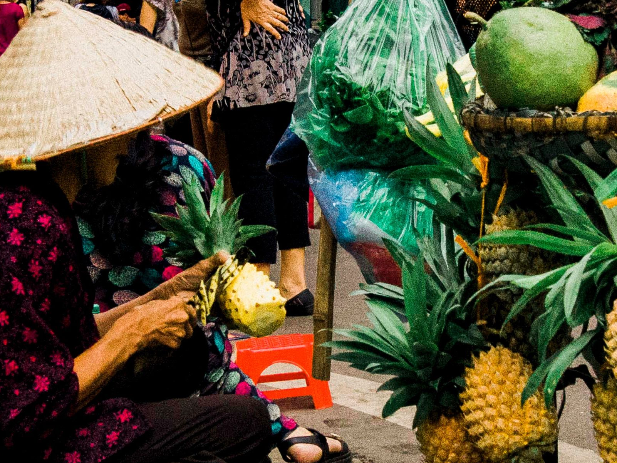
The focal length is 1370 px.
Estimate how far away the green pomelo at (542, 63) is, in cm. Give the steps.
Endpoints: (473, 58), (598, 57)
Actual span ~ 21.1 cm
Span in the image = sqrt((598 - 473)**2 + (58 - 57)**2) = 125 px
Distance from the camera = focal length * actual span / span in the image = 1370 * 21.1 / 125 = 231.3 cm
